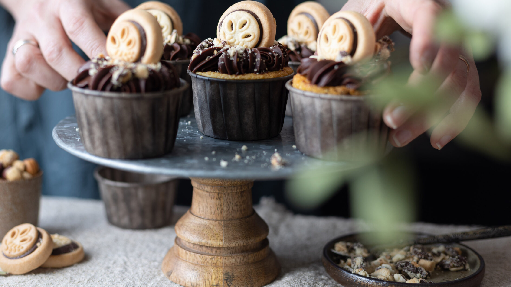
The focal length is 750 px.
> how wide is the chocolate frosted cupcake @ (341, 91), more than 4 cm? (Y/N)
Y
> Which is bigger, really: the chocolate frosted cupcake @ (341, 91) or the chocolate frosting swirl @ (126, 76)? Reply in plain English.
The chocolate frosted cupcake, I'd say.
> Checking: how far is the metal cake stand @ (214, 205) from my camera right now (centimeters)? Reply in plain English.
About 52.4 cm.
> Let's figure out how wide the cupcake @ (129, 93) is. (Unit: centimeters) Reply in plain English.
It's about 7.3 cm across.
